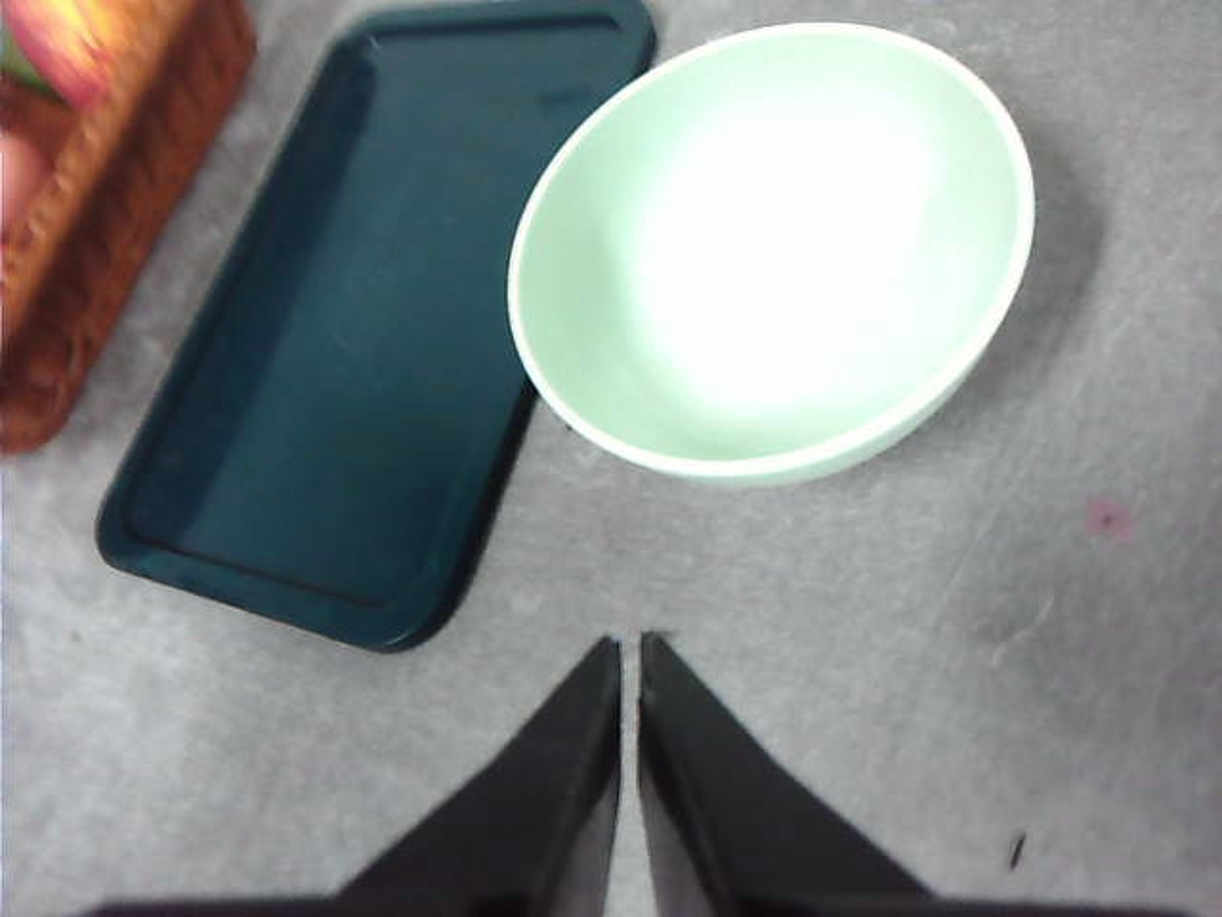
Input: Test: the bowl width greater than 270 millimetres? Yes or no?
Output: No
